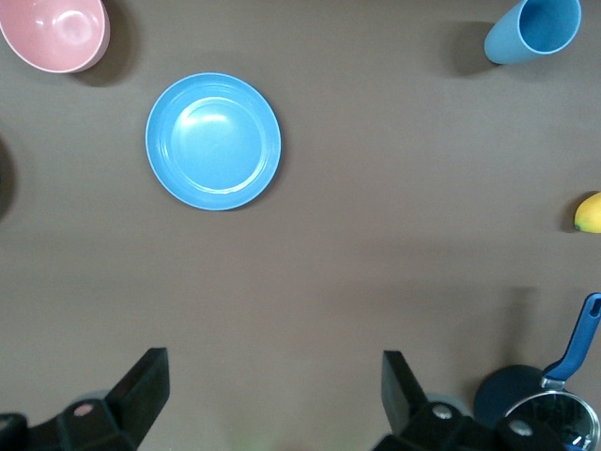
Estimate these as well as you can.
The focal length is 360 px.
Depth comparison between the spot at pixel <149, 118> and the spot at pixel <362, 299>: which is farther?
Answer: The spot at pixel <362, 299>.
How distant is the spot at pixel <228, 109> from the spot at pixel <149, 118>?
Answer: 11 cm.
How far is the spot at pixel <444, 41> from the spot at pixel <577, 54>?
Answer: 20 cm.
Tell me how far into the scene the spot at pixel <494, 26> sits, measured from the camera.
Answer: 51 cm.
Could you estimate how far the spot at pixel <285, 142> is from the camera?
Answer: 56 cm.
